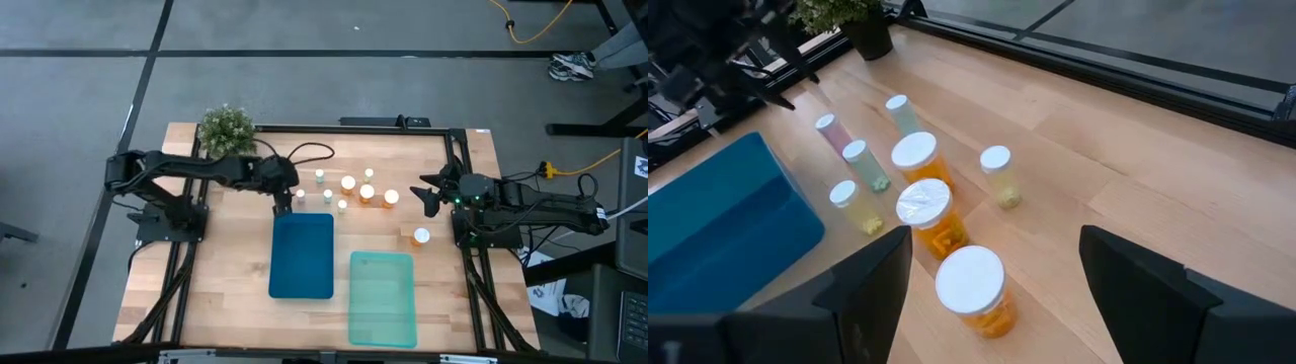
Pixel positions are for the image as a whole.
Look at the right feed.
<question>How far are you from the bottles @ 919,161? Measure from the fingertips.
A. 0.42 metres
B. 0.21 metres</question>
<answer>B.</answer>
